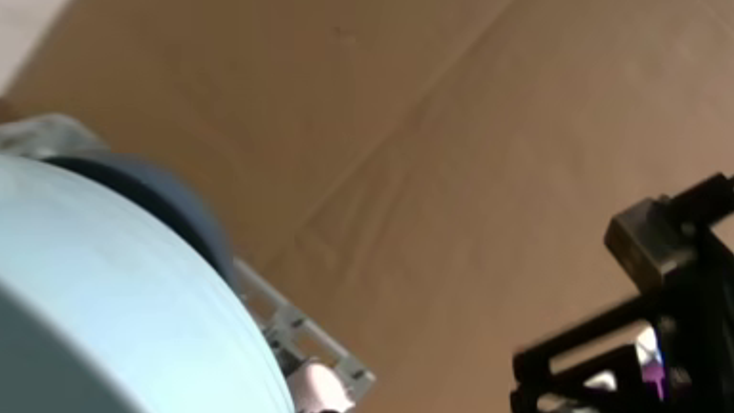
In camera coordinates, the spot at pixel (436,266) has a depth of 32.1 in.
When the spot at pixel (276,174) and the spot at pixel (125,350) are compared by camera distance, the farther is the spot at pixel (276,174).
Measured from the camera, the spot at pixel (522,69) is 29.9 in away.
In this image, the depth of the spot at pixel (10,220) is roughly 2.7 in.
